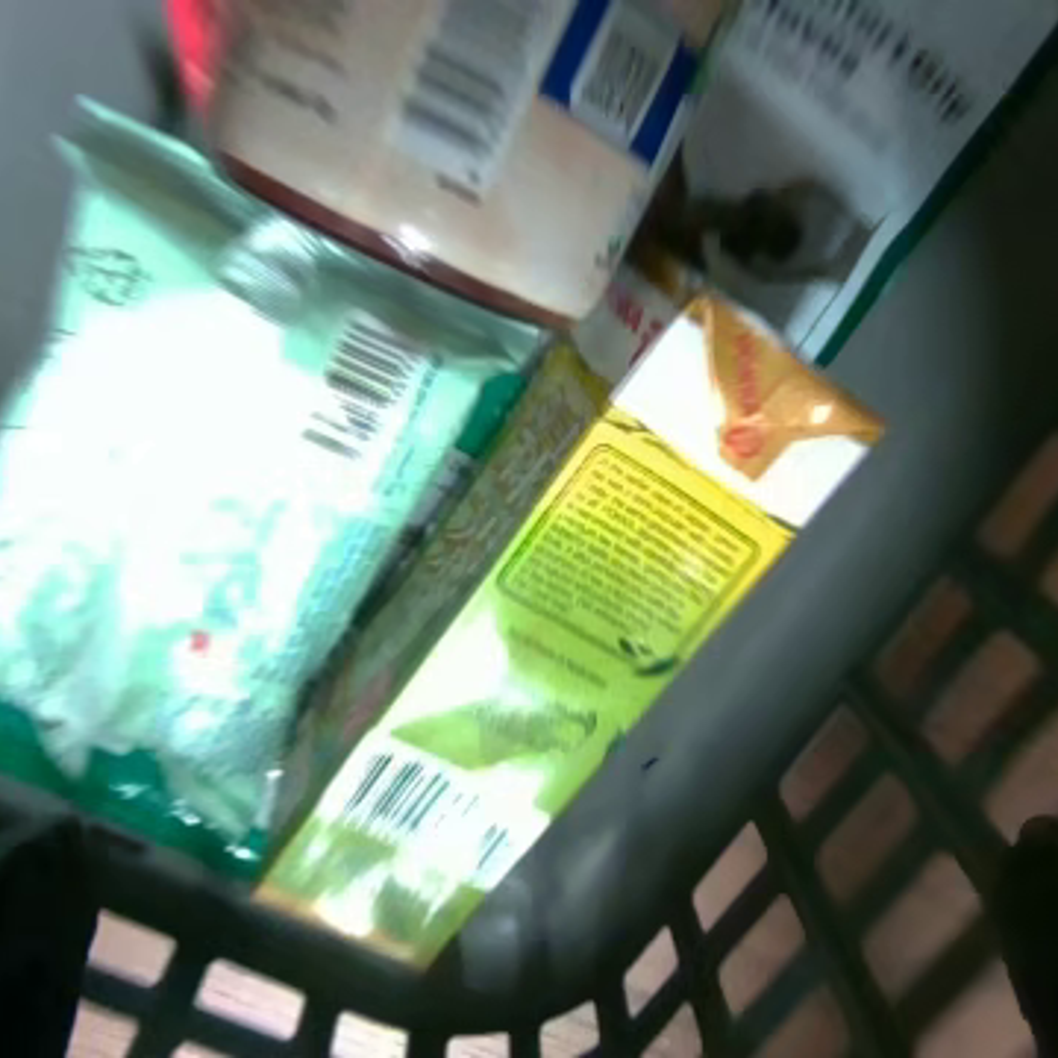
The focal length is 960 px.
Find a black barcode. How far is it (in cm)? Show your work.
Location: (377, 362)
Endpoints: (333, 454), (394, 333)
Apparent size = sqrt((394 - 333)^2 + (454 - 333)^2) = 136 px
Physical size: about 2.5 cm
Depth = focal length * physical size / apparent size = 960 * 2.5 / 136 = 17.6 cm
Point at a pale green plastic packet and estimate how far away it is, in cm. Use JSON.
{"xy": [233, 415], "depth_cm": 16.9}
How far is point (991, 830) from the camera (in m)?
0.16
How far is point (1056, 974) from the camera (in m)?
0.09
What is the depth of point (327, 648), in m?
0.19
